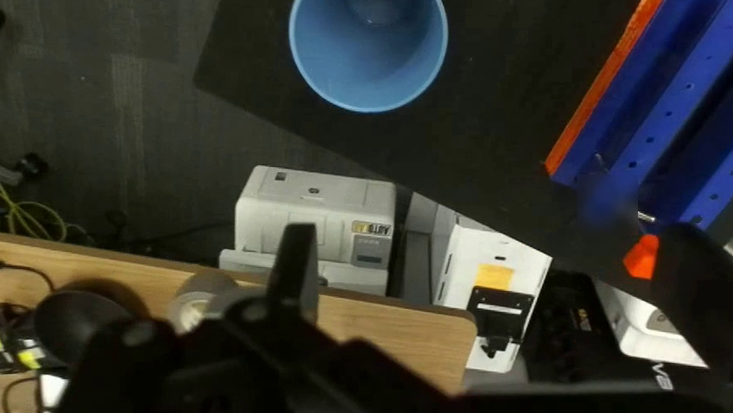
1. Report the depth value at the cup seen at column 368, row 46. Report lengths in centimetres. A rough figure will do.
44 cm
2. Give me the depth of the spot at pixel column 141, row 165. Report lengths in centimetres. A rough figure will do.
168 cm
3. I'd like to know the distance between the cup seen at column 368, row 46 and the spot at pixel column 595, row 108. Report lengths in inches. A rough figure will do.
7 in
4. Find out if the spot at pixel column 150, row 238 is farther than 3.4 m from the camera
No
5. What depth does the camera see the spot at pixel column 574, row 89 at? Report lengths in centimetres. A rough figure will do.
49 cm
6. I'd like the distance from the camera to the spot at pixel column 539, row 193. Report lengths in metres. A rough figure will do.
0.54 m
